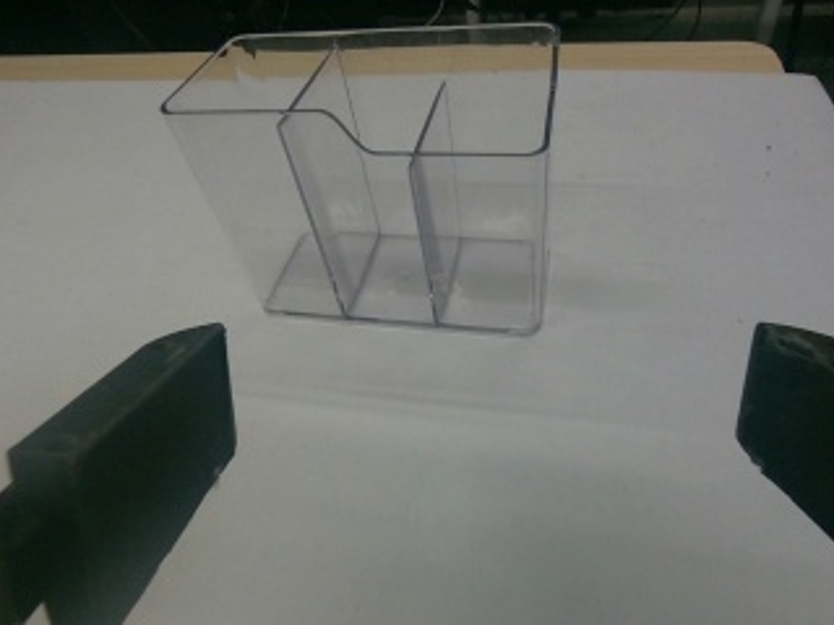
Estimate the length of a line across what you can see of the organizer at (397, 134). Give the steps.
Actual size ≈ 12.4 cm
Edge pixels: (188, 160), (545, 179)
Size in pixels = √((545 − 188)² + (179 − 160)²) = 358 px
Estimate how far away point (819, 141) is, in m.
0.297
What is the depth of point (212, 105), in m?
0.209
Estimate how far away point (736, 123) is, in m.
0.315
